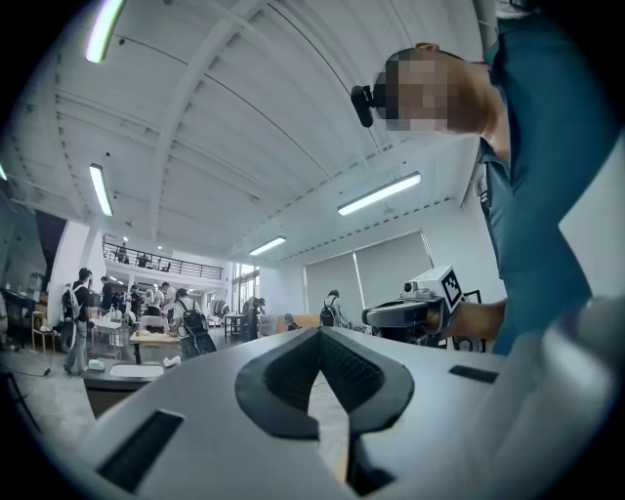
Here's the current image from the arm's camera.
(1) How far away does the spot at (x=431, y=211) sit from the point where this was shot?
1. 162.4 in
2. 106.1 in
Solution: 2.
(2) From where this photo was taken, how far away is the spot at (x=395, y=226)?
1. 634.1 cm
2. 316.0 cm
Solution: 2.
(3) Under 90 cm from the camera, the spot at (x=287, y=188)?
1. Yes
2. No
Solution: 2.
